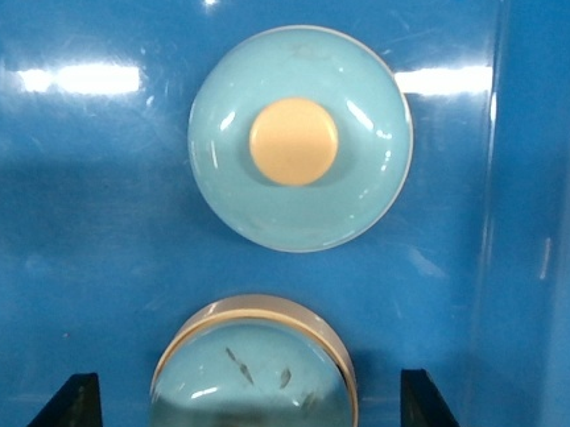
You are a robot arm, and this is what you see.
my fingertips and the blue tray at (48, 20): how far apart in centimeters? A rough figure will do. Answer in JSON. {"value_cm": 13}
